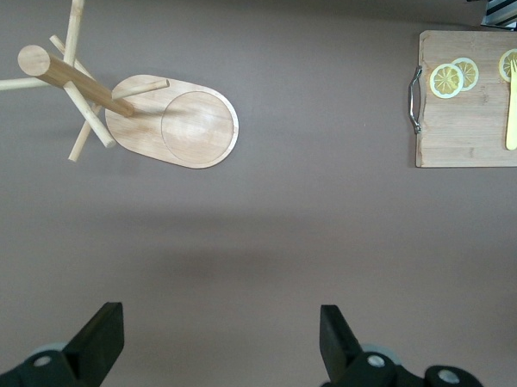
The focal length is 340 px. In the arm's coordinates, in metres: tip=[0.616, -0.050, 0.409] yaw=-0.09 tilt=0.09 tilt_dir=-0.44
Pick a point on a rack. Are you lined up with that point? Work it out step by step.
Rack: at (182, 120)
Spot straight below the gripper: (217, 192)
Gap right in the image ≈ -0.054 m
Gap up in the image ≈ 0.122 m
Image right, in the arm's axes = (cos(yaw), sin(yaw)) = (cos(-0.09), sin(-0.09)) = (0.996, -0.090)
Image up, in the arm's axes = (-sin(yaw), cos(yaw)) = (0.090, 0.996)
Move = gap right × image right + gap up × image up = -0.054 × (0.996, -0.090) + 0.122 × (0.090, 0.996) = (-0.043, 0.126) m
Goal = tip + move = (0.616, -0.050) + (-0.043, 0.126) = (0.573, 0.076) m
Length of the move = √((-0.043)² + 0.126²) = 0.133 m
Lined up (within 0.02 m)? 0.133 ≥ 0.02, so no
